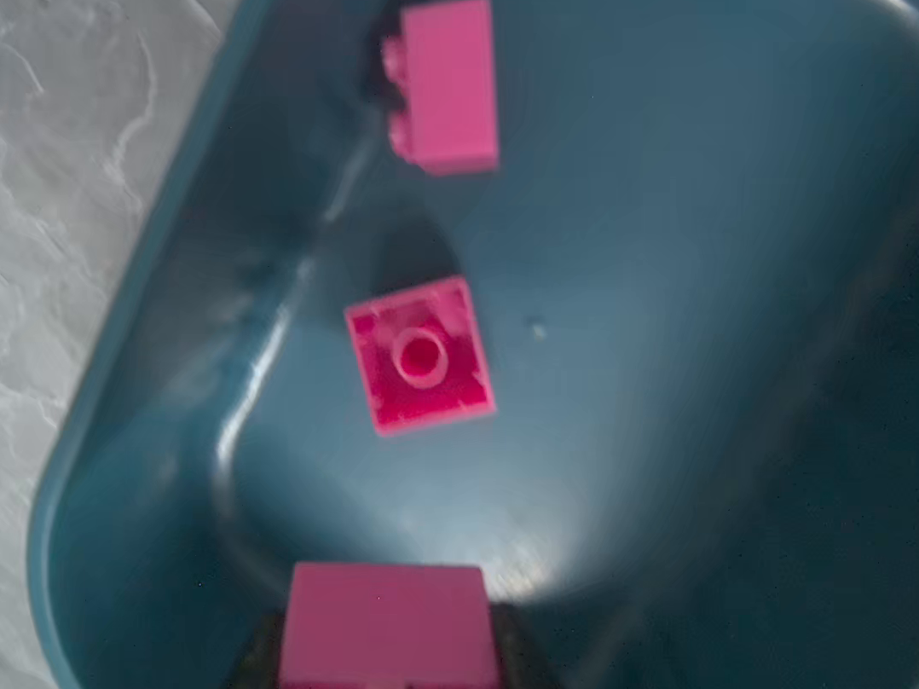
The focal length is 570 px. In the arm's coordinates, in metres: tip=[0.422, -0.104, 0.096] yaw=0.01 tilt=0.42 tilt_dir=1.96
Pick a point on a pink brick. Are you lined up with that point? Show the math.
Pink brick: at (384, 629)
Where the gripper would land: (391, 642)
Error right in the picture ≈ 0.001 m
Error up in the picture ≈ 0.011 m
Picture right, in the arm's axes = (cos(yaw), sin(yaw)) = (cos(0.01), sin(0.01)) = (1.000, 0.010)
Picture up, in the arm's axes = (-sin(yaw), cos(yaw)) = (-0.010, 1.000)
Move = error right × picture right + error up × picture up = 0.001 × (1.000, 0.010) + 0.011 × (-0.010, 1.000) = (0.001, 0.011) m
New position = tip + move = (0.422, -0.104) + (0.001, 0.011) = (0.423, -0.093) m
Distance to move = √(0.001² + 0.011²) = 0.011 m
Lined up (within 0.02 m)? 0.011 < 0.02, so yes
